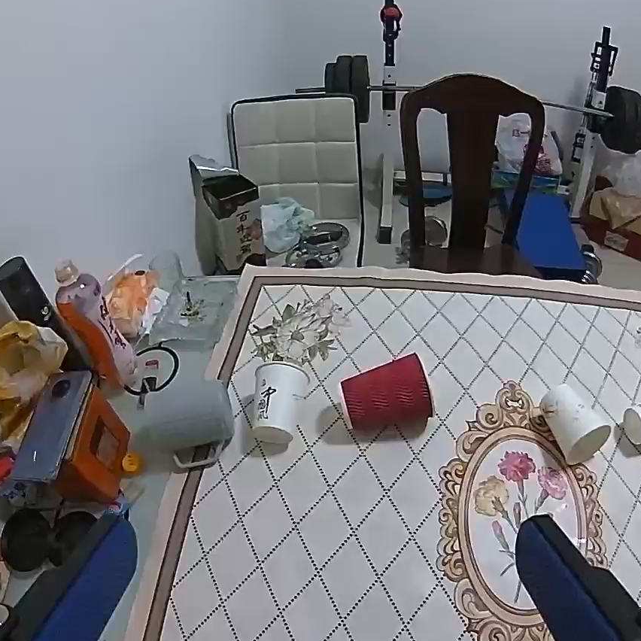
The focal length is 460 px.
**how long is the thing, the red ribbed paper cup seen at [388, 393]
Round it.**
10 cm

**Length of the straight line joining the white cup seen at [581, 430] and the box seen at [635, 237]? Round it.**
198 cm

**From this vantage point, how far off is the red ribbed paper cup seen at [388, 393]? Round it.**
55 cm

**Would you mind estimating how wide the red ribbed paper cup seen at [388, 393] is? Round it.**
7 cm

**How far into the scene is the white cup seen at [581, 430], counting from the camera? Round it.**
50 cm

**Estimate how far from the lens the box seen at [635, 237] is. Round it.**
183 cm

